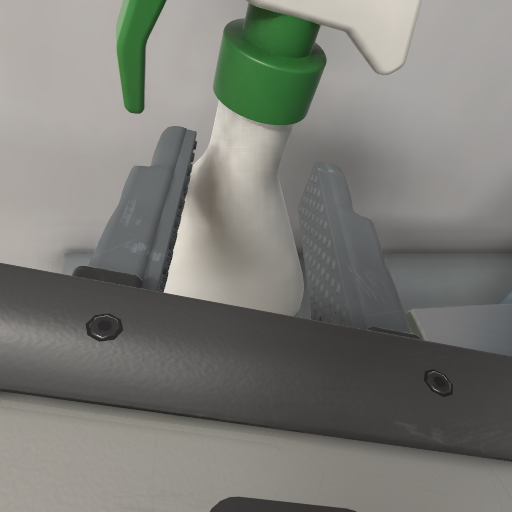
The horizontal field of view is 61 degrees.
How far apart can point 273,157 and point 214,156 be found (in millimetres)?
21

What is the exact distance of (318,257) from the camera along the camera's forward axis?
4.82 inches

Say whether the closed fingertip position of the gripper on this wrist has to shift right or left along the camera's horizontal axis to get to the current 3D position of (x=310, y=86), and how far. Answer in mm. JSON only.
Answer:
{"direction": "right", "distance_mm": 18}

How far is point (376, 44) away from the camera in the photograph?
0.13 metres

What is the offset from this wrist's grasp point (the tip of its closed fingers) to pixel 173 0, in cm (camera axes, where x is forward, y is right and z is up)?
(6.9, -3.9, 9.9)

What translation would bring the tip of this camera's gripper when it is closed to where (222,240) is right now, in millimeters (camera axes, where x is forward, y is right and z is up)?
(19, -11, -23)

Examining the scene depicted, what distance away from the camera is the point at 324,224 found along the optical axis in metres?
0.12

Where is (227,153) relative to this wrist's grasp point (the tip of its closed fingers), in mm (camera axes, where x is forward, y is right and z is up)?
(0, -8, 6)

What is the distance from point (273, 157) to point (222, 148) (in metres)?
0.02

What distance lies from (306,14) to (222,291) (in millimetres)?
113

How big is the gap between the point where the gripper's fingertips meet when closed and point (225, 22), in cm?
12.7

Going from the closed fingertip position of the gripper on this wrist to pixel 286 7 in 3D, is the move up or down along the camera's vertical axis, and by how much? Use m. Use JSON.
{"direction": "up", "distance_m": 0.036}

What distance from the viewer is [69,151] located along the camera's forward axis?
27.2cm

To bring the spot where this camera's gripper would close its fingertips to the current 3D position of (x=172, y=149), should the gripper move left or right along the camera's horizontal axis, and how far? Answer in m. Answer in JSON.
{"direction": "left", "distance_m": 0.022}

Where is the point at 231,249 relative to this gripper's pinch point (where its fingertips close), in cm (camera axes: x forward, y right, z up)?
(2.4, -0.8, -2.7)

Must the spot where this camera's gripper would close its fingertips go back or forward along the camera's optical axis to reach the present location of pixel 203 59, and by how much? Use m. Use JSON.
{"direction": "forward", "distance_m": 0.095}

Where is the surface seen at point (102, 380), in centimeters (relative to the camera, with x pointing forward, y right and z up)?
(5.3, -1.9, -1.5)

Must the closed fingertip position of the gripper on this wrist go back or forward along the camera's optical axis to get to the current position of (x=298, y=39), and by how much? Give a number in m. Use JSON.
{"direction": "back", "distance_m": 0.027}

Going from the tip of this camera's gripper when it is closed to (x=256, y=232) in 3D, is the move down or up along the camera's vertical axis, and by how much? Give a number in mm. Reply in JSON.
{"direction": "down", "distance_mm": 20}

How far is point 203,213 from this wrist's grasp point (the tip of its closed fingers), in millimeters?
26
